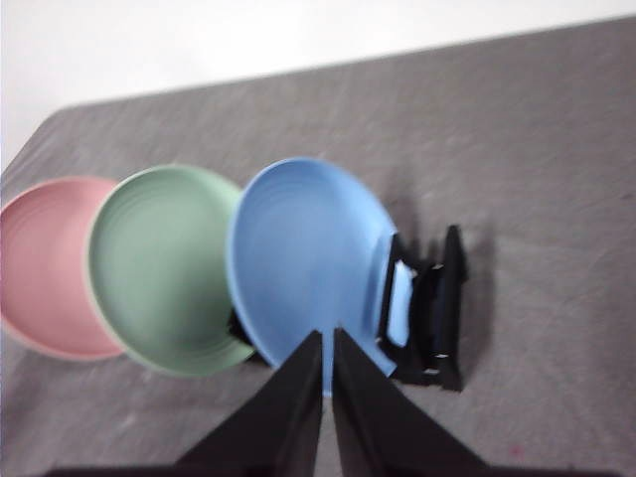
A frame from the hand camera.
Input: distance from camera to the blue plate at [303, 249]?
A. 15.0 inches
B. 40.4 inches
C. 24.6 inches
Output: A
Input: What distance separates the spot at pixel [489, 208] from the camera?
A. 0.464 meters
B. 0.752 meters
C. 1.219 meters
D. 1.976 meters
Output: A
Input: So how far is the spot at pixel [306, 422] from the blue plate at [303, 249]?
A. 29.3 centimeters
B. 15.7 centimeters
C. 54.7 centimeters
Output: A
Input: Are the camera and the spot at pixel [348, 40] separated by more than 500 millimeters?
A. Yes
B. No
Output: A
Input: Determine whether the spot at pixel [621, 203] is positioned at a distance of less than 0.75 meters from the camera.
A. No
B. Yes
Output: B
